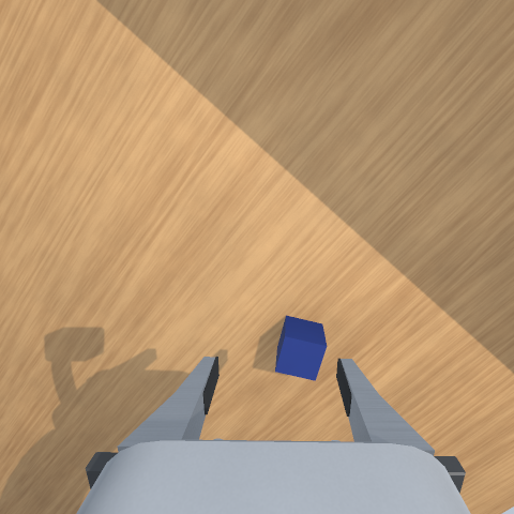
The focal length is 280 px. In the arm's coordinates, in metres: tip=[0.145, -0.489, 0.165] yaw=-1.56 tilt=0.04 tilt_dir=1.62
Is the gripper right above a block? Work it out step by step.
Block: pixel (301, 348)
Spot straight below the gripper: (285, 274)
Error right in the image ~ 0.016 m
Error up in the image ~ -0.055 m
Image right, in the arm's axes = (cos(yaw), sin(yaw)) = (cos(-1.56), sin(-1.56)) = (0.011, -1.000)
Image up, in the arm's axes = (-sin(yaw), cos(yaw)) = (1.000, 0.011)
Move = error right * image right + error up * image up = 0.016 * (0.011, -1.000) + (-0.055) * (1.000, 0.011) = (-0.055, -0.017) m
Goal = tip + move = (0.145, -0.489) + (-0.055, -0.017) = (0.090, -0.506) m
Distance to move = sqrt((-0.055)**2 + (-0.017)**2) = 0.058 m
Lined up (within 0.02 m)? 0.058 >= 0.02, so no
